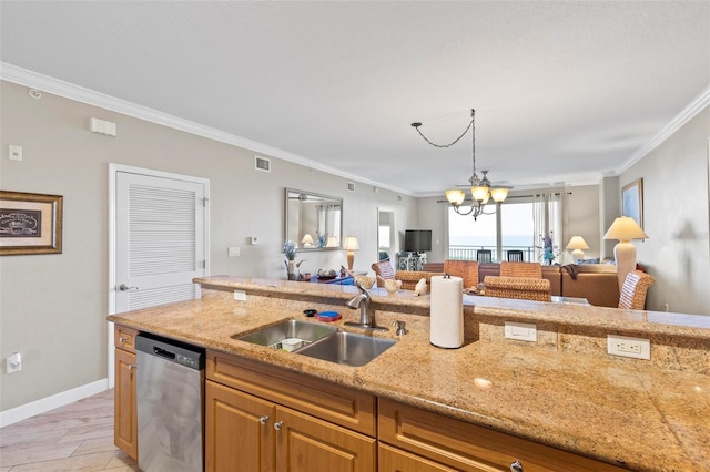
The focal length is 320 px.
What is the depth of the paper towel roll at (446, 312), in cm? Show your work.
Edge pixels: (446, 275), (446, 348)
Real size ≈ 32.5 cm
Size in pixels = 348 − 275 = 73 px
Distance from the camera = focal length × real size ÷ size in pixels = 320 × 32.5 ÷ 73 = 142.5 cm
